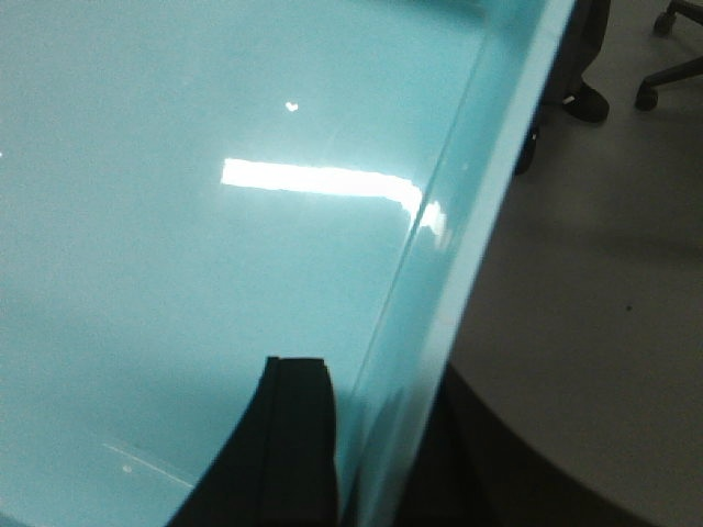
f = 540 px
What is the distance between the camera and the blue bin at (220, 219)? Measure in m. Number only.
0.187
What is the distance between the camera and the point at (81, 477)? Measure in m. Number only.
0.182
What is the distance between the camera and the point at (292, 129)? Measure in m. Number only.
0.190
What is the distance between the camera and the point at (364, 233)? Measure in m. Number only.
0.185
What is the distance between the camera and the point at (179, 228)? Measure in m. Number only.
0.188
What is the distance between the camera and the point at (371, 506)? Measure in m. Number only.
0.080
